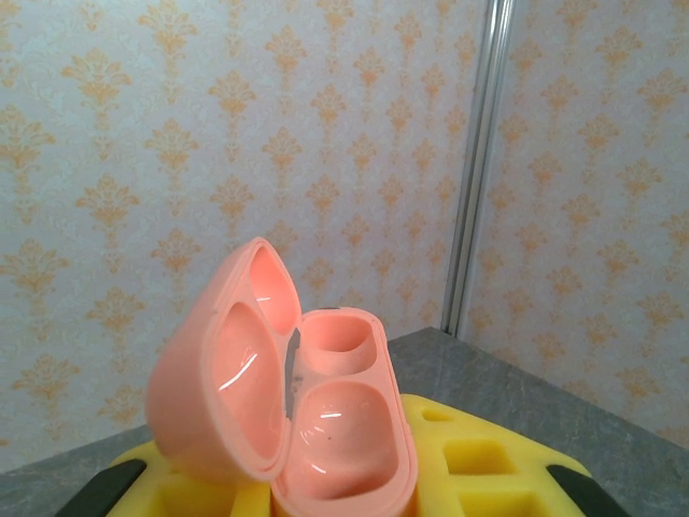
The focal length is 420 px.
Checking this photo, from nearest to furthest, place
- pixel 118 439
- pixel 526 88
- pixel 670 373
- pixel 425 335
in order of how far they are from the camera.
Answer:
1. pixel 118 439
2. pixel 670 373
3. pixel 526 88
4. pixel 425 335

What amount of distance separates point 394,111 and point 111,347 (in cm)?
51.7

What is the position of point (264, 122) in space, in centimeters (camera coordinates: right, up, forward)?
(-9.5, 17.4, 53.4)

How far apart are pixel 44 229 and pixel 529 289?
737mm

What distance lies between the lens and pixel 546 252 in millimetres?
738

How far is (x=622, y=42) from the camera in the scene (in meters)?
0.614

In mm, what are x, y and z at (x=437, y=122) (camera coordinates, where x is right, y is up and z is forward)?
(171, 239, 735)

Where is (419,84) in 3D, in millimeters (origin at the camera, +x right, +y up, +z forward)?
(130, 283, 683)

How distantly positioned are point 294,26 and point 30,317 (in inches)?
17.56

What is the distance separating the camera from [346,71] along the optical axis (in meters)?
0.590

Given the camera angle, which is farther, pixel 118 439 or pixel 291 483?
pixel 118 439

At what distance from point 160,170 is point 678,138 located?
679 mm

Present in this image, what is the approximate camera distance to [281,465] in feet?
0.200

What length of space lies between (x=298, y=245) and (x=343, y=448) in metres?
0.555

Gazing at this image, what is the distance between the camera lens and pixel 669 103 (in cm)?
58.2

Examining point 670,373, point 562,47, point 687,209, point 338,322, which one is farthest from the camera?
point 562,47

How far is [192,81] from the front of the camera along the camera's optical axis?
0.468 metres

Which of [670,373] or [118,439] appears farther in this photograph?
[670,373]

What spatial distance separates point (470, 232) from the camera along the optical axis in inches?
32.57

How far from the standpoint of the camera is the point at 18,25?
0.367 metres

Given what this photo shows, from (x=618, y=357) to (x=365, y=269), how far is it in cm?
42.8

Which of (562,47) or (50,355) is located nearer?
(50,355)

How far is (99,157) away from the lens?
16.99 inches
